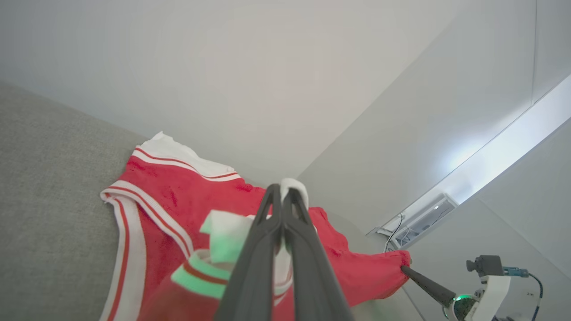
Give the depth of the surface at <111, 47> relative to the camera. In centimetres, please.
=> approximately 36.9 centimetres
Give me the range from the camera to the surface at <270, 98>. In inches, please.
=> approximately 21.3 inches
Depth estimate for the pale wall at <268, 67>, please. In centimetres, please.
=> approximately 49.2 centimetres
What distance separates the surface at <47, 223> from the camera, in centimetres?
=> approximately 15.5 centimetres
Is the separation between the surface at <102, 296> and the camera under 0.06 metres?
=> nope
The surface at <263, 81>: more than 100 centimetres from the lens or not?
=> nope
